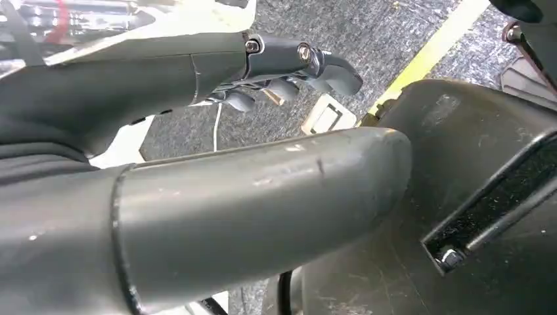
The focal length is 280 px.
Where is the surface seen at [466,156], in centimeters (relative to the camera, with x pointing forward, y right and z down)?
(6.9, 4.5, -0.1)

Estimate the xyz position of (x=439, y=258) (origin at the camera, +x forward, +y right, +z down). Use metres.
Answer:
(0.065, 0.036, 0.023)

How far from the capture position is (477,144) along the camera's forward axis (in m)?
0.068

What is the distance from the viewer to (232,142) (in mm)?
895

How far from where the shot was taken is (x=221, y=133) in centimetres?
92.2

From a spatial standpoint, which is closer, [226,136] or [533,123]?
[533,123]

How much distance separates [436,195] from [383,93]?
602 mm

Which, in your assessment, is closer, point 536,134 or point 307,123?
point 536,134

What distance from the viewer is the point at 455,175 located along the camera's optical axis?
0.226 feet

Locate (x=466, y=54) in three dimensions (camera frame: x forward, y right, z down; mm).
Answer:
(535, 352, -201)

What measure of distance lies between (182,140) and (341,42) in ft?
2.171

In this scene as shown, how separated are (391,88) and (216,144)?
567 mm

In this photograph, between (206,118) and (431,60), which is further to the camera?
(206,118)

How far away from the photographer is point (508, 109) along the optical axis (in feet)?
0.220

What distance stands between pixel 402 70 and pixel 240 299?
2.500 ft

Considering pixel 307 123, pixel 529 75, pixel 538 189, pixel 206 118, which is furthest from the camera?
pixel 206 118

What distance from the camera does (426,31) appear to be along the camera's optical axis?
0.576 meters

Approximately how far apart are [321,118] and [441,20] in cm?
32.0

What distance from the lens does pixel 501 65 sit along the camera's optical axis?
50.2 cm

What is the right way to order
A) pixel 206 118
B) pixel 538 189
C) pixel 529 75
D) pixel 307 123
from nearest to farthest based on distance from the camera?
pixel 538 189
pixel 529 75
pixel 307 123
pixel 206 118

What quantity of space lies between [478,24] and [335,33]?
0.977 ft

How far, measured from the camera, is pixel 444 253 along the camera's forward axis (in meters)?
0.065

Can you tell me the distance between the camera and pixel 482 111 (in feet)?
0.236
